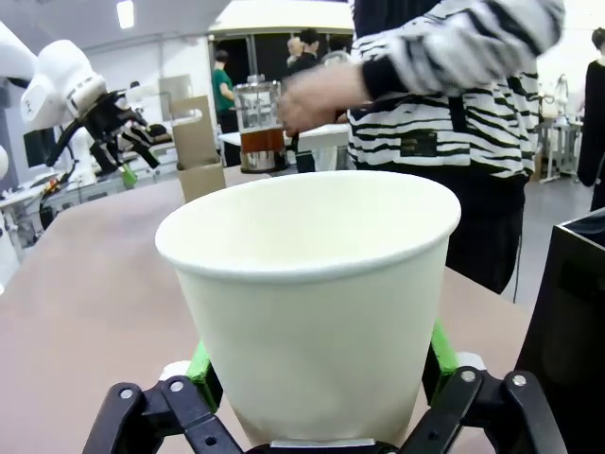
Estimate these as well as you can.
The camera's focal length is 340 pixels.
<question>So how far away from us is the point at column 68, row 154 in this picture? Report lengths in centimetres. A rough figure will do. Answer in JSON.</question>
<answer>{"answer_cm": 241}</answer>
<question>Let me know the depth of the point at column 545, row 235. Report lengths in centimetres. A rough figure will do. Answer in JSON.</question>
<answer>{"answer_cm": 241}</answer>
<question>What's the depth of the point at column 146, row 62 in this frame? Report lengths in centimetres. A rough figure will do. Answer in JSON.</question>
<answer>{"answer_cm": 529}</answer>
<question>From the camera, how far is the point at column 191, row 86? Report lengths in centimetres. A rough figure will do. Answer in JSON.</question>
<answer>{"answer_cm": 579}</answer>
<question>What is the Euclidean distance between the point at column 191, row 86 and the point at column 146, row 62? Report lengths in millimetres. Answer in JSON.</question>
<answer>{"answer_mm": 983}</answer>
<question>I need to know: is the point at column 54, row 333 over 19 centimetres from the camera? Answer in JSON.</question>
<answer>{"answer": true}</answer>
